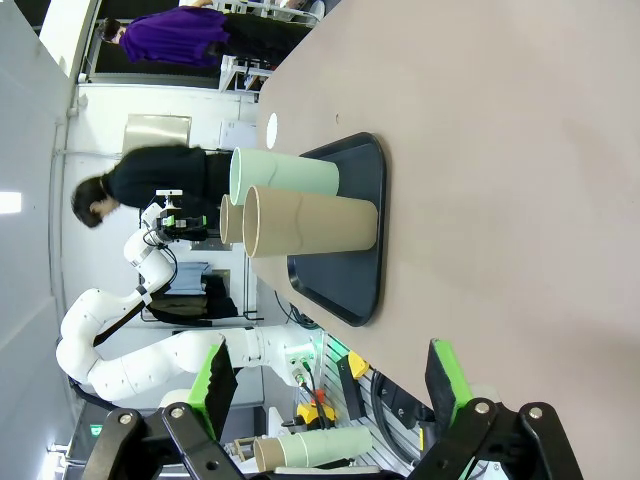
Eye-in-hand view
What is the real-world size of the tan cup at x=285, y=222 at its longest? The span of the tan cup at x=285, y=222 along its longest direction is 168 mm.
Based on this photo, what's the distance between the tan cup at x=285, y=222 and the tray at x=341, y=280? The straight-line distance between the tan cup at x=285, y=222 and the tray at x=341, y=280 is 185 mm.
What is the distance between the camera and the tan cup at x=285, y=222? In this image, the depth of the tan cup at x=285, y=222 is roughly 391 mm.
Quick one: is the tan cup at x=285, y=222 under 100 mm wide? yes
